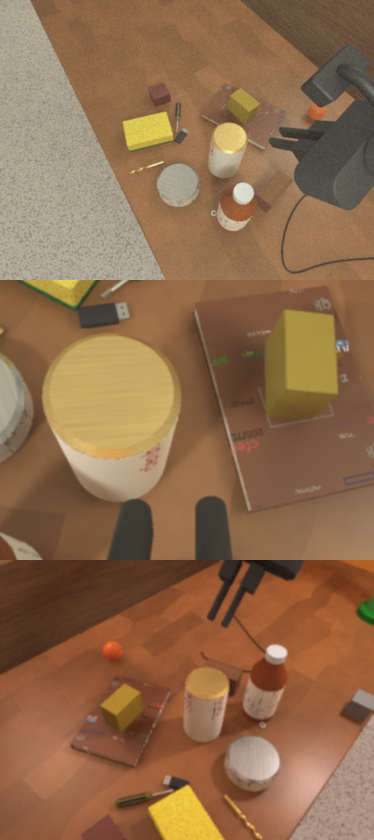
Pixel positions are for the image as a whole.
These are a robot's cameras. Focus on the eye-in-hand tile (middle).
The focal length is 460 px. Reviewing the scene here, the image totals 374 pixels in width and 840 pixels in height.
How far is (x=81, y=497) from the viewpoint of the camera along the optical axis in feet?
1.047

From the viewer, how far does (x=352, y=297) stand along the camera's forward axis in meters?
0.406

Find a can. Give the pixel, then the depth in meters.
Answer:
(113, 413), 0.214 meters

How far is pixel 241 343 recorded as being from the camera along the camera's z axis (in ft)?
1.183

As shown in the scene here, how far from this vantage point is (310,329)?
313 millimetres

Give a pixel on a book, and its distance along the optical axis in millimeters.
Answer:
[285, 444], 335 millimeters

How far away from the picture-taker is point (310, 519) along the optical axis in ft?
1.089

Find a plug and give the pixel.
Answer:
(103, 315)

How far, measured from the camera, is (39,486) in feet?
1.045
